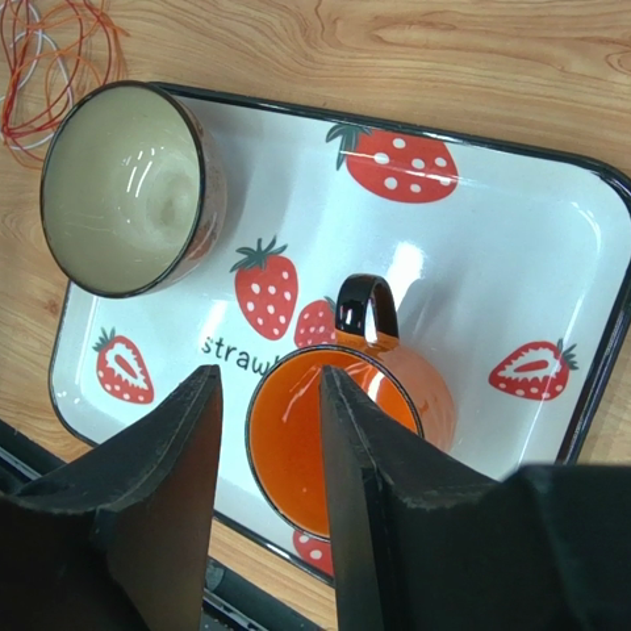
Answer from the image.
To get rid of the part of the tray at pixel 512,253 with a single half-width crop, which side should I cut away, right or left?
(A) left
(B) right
B
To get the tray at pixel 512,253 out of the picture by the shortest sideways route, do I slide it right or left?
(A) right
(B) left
A
